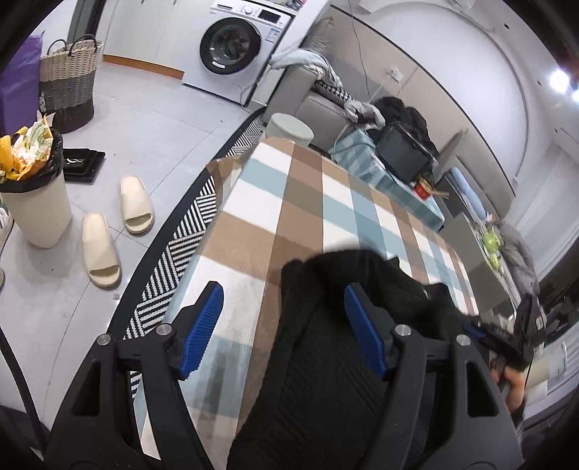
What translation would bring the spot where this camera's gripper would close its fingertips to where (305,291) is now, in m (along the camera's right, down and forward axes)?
(0.021, 0.021, 0.063)

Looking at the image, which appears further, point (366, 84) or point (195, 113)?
point (366, 84)

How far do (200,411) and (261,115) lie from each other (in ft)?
5.787

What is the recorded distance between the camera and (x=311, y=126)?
1.395 metres

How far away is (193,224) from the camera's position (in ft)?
2.370

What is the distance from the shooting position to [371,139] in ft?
3.807

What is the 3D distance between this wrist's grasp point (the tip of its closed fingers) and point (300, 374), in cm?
8.1

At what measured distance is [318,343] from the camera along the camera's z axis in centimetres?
17.1

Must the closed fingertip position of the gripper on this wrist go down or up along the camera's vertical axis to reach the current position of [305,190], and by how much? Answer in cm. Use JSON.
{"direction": "up", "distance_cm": 9.3}

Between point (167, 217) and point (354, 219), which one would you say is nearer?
point (354, 219)

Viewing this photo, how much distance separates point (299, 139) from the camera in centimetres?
116.1

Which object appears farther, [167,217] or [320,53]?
[320,53]

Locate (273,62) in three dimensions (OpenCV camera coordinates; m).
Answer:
(-0.054, -1.043, 1.128)

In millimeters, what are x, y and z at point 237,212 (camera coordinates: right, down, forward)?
(-48, -18, 244)

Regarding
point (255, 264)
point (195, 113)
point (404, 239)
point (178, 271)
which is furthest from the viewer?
point (195, 113)

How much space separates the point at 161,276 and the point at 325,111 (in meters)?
1.328

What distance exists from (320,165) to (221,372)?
1.258 ft

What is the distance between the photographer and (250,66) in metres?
1.292

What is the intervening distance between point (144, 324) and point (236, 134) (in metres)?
1.131

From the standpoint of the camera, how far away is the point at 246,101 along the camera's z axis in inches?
58.96

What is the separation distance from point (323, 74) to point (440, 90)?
4.794ft

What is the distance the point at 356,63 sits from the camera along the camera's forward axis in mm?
1565

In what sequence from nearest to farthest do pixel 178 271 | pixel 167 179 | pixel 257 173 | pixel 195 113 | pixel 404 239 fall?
pixel 257 173 < pixel 404 239 < pixel 178 271 < pixel 167 179 < pixel 195 113

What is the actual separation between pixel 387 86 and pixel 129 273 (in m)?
2.399

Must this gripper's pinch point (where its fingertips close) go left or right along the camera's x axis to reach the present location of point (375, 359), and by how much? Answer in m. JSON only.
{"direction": "right", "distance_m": 0.034}

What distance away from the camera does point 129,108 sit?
950 mm

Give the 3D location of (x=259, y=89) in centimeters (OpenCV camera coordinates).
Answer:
(-16.8, -103.2, 142.4)
